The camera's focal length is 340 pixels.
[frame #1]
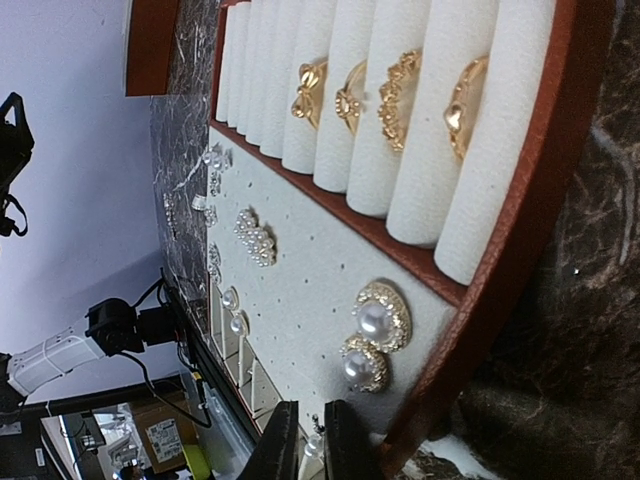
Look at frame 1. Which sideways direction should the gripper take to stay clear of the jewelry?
left

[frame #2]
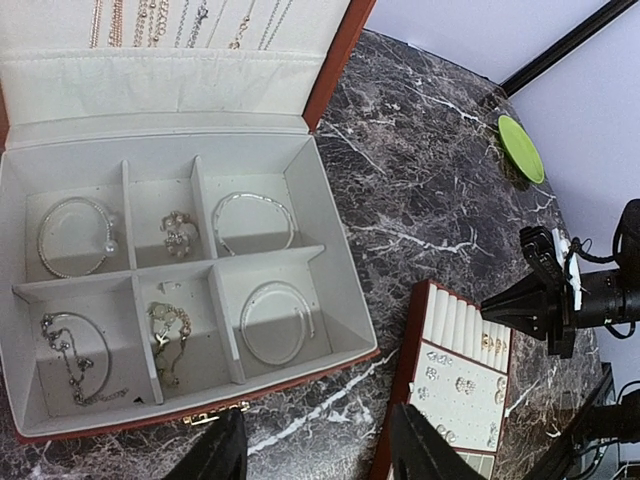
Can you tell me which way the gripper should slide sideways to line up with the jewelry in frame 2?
left

